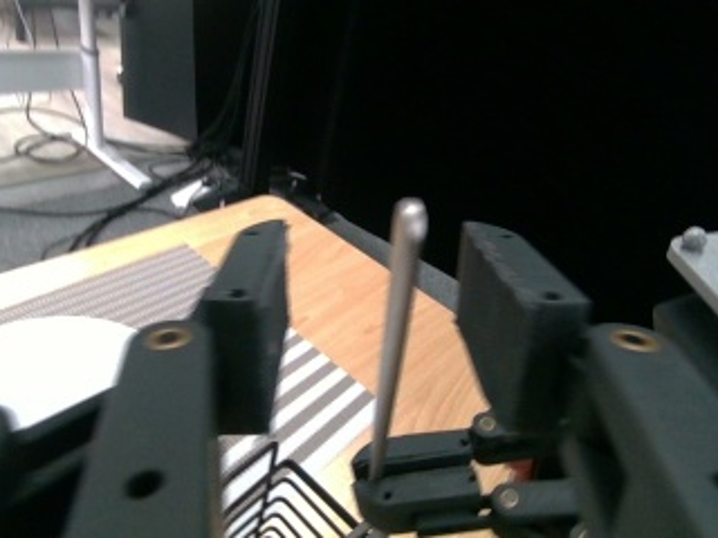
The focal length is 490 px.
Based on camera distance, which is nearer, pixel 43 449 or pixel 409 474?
pixel 43 449

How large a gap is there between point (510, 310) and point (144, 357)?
0.058m

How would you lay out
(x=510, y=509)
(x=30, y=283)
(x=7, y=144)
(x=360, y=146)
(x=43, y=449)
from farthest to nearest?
(x=7, y=144) → (x=360, y=146) → (x=30, y=283) → (x=510, y=509) → (x=43, y=449)

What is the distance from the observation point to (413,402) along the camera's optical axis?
17.78 inches

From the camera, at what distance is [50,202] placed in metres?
1.556

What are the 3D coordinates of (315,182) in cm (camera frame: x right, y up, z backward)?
(-14.1, 27.5, -154.2)

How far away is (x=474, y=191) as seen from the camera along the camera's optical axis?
1109 millimetres

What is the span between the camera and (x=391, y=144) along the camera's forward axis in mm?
1266

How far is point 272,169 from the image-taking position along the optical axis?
1.625m

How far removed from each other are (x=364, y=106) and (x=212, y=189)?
32.27 inches

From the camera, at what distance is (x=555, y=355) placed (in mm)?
78

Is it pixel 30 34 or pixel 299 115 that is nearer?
pixel 299 115

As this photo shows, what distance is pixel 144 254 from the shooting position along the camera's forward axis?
521 mm

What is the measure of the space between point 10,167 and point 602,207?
1859 mm

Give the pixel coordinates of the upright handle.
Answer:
[391, 337]

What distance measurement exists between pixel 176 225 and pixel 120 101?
7.010 feet

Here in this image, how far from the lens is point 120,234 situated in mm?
1513

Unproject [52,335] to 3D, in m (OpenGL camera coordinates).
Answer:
(-0.253, -0.055, -0.390)
